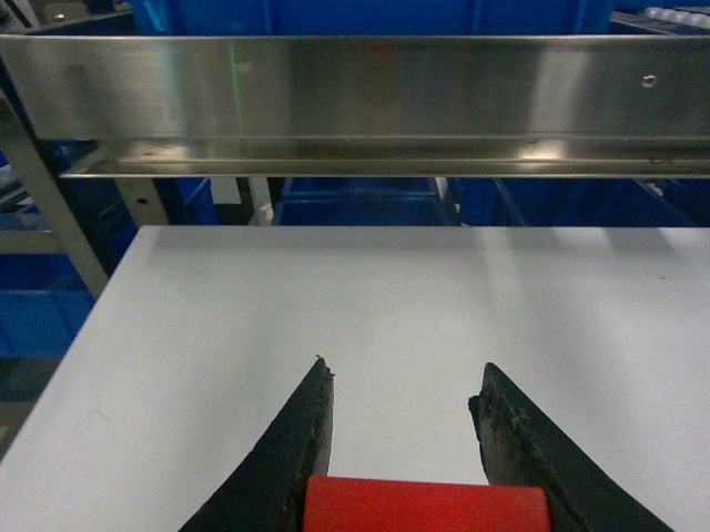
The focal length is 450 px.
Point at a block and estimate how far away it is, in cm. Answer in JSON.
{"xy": [427, 505], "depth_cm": 6.2}
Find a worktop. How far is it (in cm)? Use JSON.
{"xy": [366, 310], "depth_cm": 36.0}
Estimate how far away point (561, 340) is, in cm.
33.8
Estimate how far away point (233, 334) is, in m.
0.345
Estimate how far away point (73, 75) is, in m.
0.295
